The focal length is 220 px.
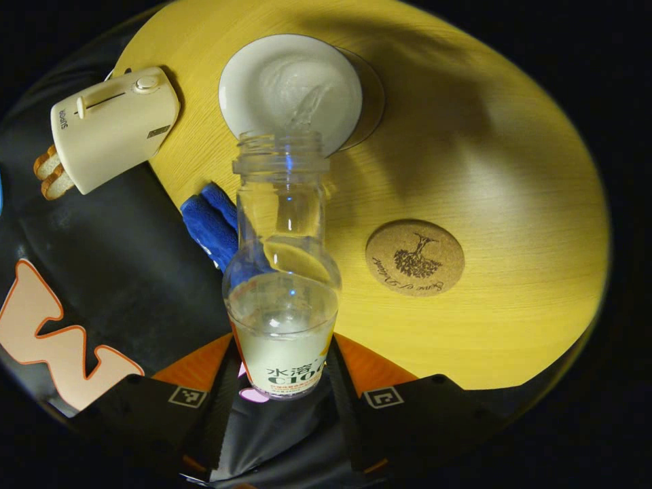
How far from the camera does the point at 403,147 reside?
12.4 centimetres

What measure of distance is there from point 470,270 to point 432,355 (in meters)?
0.20

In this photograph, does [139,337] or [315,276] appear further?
[139,337]

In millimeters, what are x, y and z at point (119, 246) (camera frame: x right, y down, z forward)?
(-368, 2, 261)

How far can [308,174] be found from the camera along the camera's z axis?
0.08 m

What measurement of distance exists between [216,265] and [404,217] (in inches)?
15.63

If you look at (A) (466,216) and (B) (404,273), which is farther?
(B) (404,273)

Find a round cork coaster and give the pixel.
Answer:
[415,257]

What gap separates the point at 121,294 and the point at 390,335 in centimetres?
46.5

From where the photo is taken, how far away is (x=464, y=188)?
0.394ft

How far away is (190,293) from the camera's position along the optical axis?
37.2 cm

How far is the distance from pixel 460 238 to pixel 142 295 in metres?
0.48

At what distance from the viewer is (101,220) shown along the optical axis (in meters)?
0.23

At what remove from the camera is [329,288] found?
9.5cm

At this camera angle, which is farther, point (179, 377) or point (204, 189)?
point (204, 189)

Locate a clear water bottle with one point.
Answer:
[282, 272]

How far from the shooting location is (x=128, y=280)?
10.56 inches

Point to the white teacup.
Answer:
(289, 87)

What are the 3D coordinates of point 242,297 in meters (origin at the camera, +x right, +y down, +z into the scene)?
(-0.035, 0.026, 0.086)

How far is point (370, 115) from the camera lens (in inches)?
4.37
